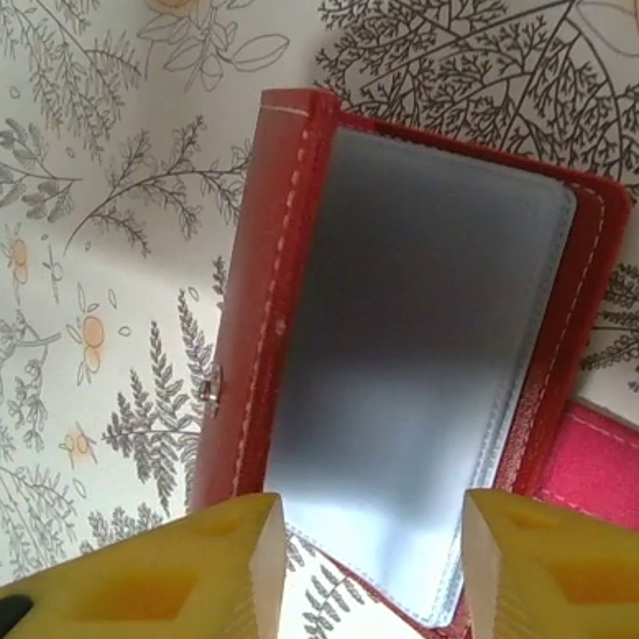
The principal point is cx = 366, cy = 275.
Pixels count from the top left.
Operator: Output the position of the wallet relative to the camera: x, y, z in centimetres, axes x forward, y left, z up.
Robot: [12.1, -1.0, -0.1]
